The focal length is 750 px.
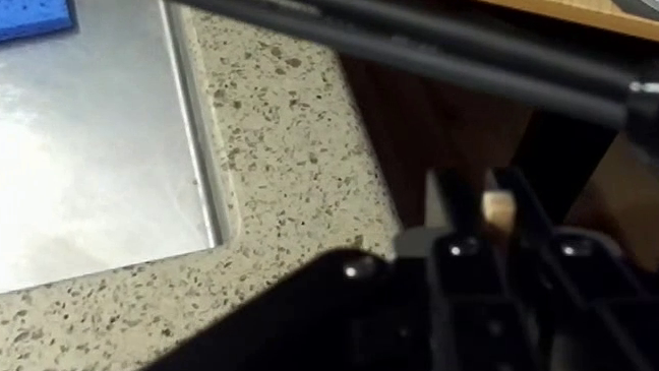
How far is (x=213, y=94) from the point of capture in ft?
1.47

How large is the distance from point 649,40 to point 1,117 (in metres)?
0.53

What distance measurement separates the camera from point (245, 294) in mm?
382

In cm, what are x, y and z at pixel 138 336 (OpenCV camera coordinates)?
(-9.2, 7.3, 36.7)

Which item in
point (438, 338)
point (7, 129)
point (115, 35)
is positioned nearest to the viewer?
point (438, 338)

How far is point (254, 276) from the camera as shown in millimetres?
387

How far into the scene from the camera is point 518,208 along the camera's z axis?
0.15 meters

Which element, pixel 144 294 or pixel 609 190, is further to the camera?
pixel 609 190

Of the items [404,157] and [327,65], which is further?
[404,157]

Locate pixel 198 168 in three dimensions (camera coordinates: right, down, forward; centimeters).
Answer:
(-10.4, -1.4, 59.6)

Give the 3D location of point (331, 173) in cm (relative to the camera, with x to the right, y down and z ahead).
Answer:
(0.1, -0.7, 42.3)

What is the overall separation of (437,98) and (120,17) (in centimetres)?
94.3

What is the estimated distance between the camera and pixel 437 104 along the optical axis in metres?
1.51

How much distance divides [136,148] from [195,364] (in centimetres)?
52.9

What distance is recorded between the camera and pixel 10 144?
0.61 m

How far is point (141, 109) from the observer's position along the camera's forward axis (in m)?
0.63

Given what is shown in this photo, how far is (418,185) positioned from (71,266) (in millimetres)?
925

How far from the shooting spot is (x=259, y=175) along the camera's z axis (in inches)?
16.53

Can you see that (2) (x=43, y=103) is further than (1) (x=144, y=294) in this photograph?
Yes

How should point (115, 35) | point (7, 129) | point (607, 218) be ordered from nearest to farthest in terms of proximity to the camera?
1. point (7, 129)
2. point (115, 35)
3. point (607, 218)

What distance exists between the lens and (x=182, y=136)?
61.4 cm

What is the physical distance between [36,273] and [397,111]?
1.03 metres

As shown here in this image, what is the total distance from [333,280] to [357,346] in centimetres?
1.2
